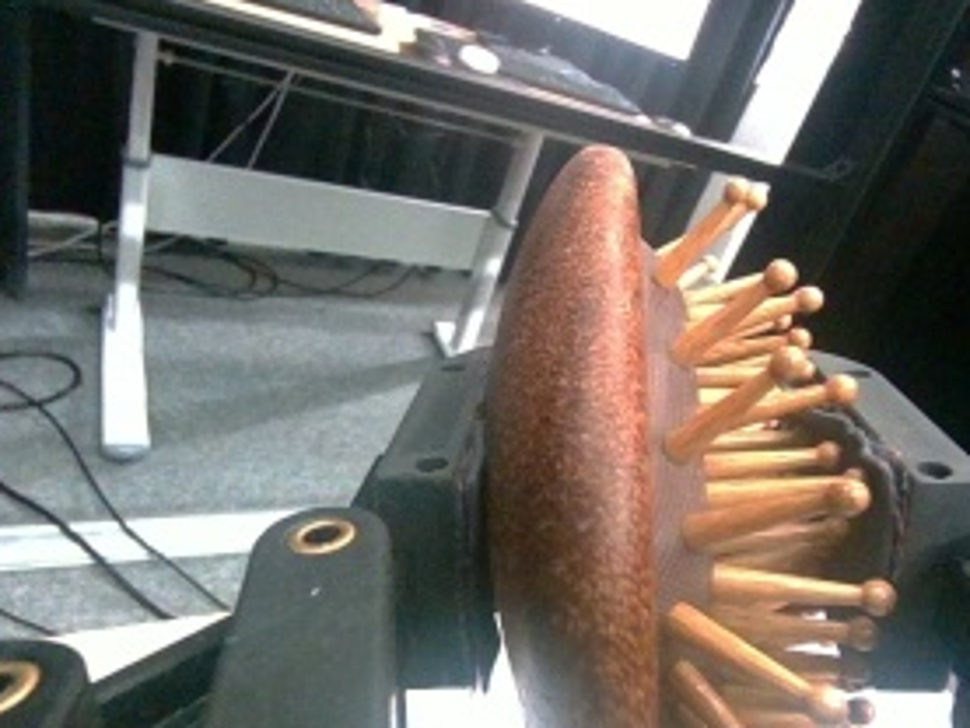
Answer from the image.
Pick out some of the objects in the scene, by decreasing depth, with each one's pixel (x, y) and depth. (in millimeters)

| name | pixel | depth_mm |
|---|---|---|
| black cable | [260, 281] | 1906 |
| white computer mouse | [474, 57] | 1129 |

